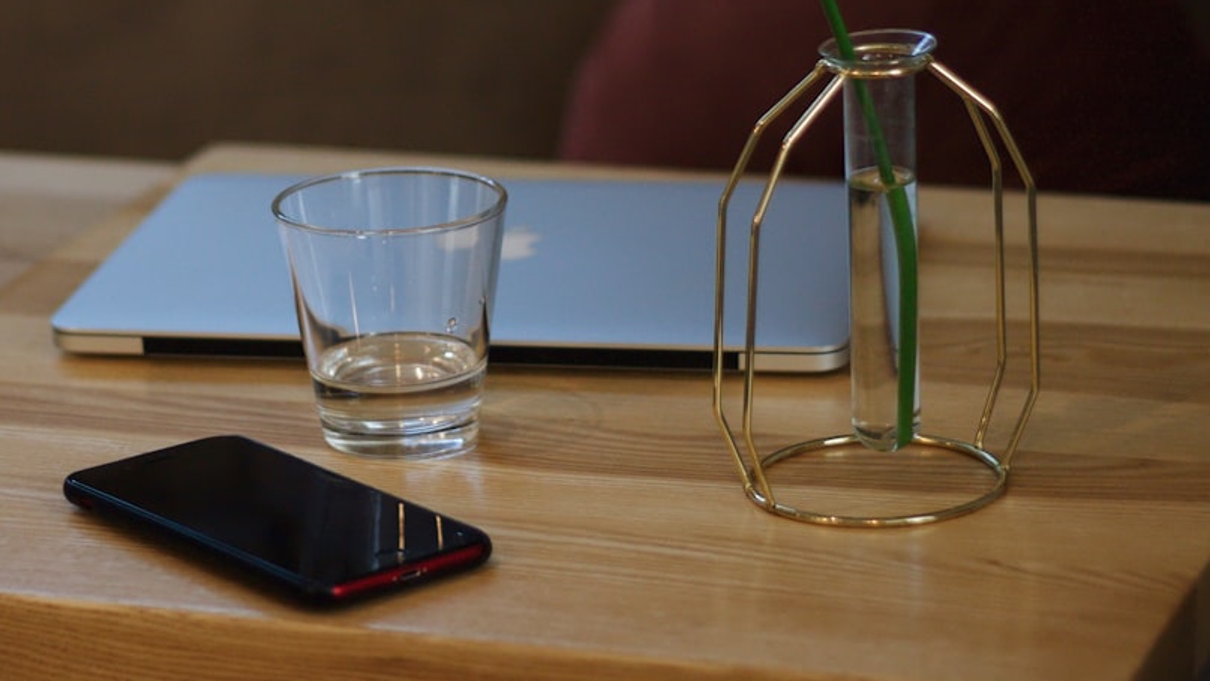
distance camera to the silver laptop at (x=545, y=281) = 113.5 cm
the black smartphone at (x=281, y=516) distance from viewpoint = 93.1 cm
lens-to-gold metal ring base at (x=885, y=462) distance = 97.0 cm
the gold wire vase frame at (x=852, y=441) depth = 98.5 cm
